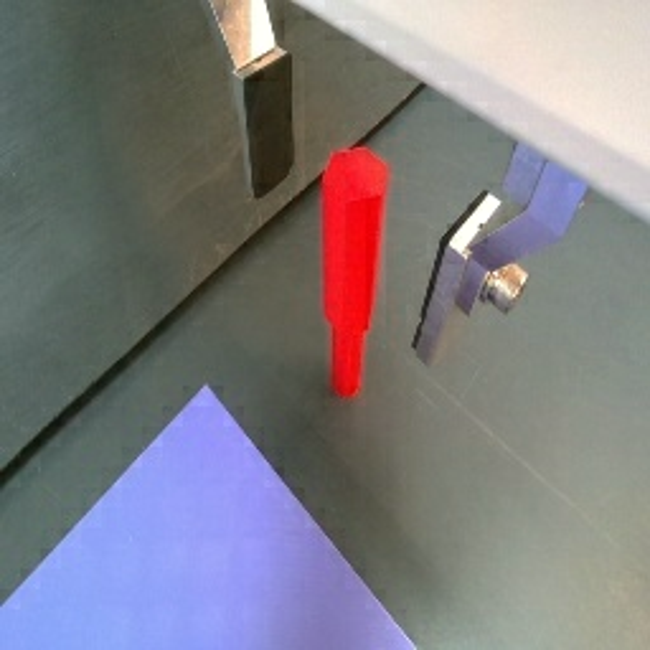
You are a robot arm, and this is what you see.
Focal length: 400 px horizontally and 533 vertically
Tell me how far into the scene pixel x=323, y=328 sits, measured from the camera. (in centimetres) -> Pixel x=323, y=328 sits about 22.6 cm away.
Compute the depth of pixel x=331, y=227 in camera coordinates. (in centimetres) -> It's about 13.7 cm away.
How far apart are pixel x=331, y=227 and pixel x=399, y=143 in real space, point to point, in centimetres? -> It's about 19.4 cm.
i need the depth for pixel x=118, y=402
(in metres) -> I'd say 0.206 m.
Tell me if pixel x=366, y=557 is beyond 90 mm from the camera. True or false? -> true
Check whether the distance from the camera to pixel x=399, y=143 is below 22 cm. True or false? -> false
